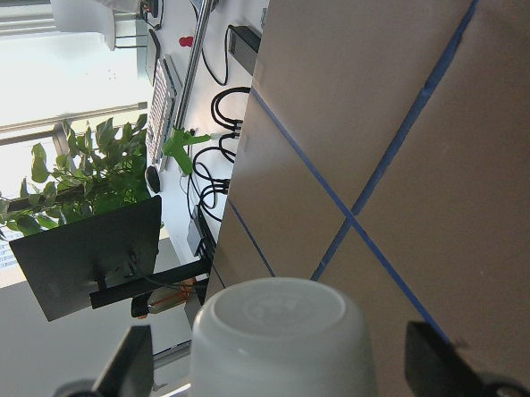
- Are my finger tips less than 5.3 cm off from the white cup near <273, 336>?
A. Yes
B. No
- A
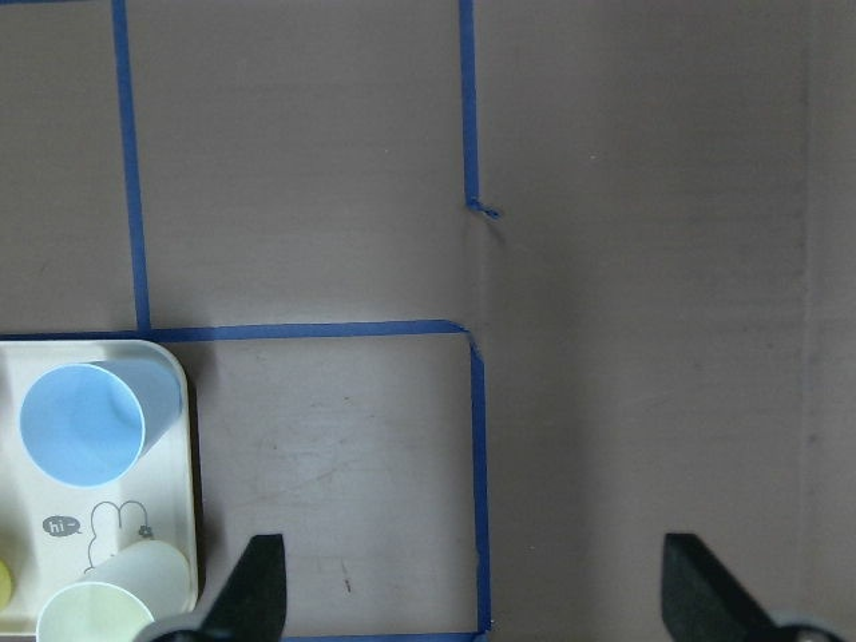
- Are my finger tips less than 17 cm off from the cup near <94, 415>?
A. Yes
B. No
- B
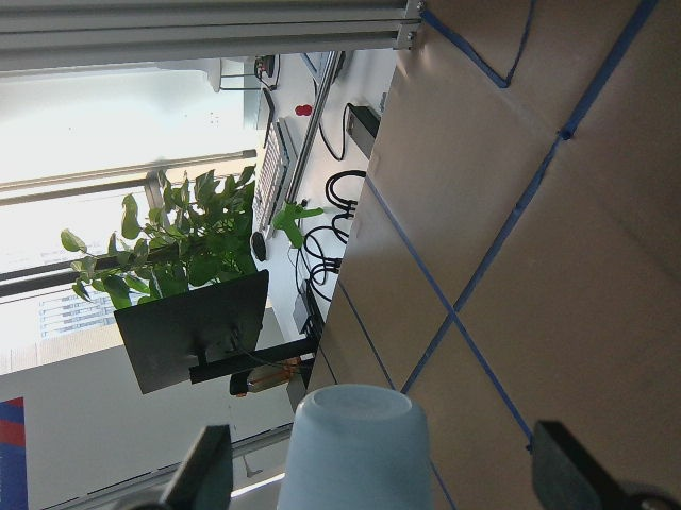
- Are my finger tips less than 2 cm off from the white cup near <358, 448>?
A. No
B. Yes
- A
